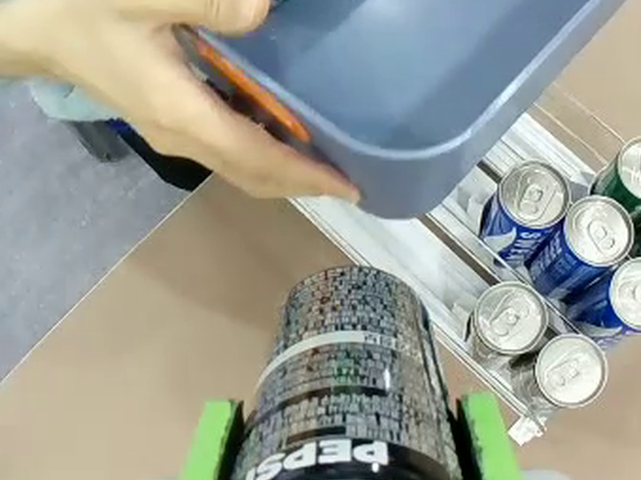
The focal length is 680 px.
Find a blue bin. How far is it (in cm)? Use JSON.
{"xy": [394, 70], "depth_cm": 38.3}
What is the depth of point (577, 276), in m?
0.490
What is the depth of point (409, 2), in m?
0.397
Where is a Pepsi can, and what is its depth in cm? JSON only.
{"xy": [528, 205], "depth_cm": 47.2}
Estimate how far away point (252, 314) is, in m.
0.602
